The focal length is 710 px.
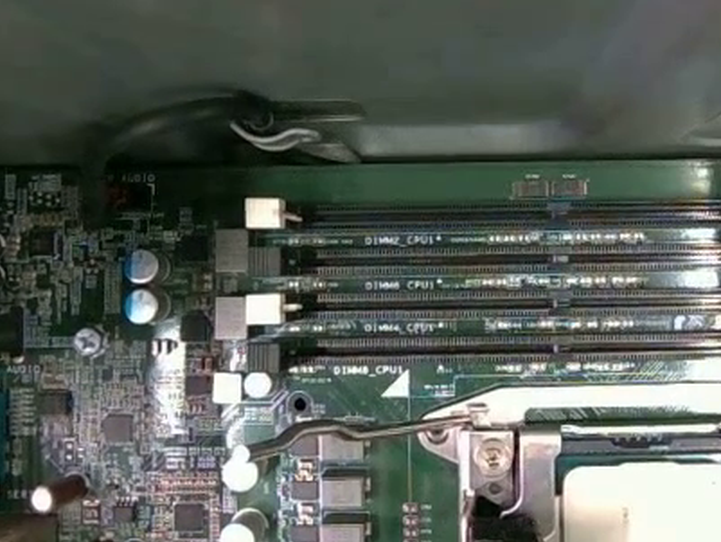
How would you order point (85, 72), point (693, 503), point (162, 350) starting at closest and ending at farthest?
point (85, 72) → point (693, 503) → point (162, 350)

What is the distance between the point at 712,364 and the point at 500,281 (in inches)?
2.09

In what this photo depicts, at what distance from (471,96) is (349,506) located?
95mm

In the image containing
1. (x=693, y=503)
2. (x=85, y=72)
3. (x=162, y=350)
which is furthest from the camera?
(x=162, y=350)

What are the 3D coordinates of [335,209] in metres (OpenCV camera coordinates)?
(-0.006, -0.014, 0.169)

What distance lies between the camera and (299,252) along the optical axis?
0.167 metres

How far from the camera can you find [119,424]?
17.6 cm

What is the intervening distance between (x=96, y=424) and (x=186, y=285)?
39 mm

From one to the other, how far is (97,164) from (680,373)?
133 mm

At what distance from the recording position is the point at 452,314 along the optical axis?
166mm

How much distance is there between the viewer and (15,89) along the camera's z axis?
0.397ft

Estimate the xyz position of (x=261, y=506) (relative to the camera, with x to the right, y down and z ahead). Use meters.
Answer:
(-0.023, 0.055, 0.171)

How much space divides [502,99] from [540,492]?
86mm

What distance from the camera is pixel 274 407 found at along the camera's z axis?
0.172m

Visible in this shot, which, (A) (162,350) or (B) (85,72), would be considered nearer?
(B) (85,72)

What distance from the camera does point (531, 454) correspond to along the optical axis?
0.156 m

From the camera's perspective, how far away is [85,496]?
177 millimetres

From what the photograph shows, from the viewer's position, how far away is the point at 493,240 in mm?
165

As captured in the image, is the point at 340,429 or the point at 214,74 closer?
the point at 214,74

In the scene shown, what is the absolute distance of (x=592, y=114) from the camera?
0.134 metres

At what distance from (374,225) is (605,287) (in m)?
0.056

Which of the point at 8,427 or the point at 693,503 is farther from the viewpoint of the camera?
the point at 8,427

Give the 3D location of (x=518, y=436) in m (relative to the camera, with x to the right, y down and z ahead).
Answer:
(0.035, 0.037, 0.157)
